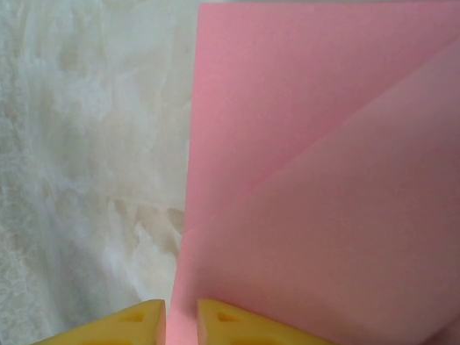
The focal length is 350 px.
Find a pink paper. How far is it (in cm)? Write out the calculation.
Position in the image: (324, 192)
Edge pixels: (312, 4), (312, 332)
Apparent span = 332 - 4 = 328 px
Actual span ≈ 6.3 cm
Distance = focal length × actual span / apparent span = 350 × 6.3 / 328 = 6.7 cm
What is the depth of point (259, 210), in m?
0.08
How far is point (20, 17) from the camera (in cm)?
20.1
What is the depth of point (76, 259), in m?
0.18
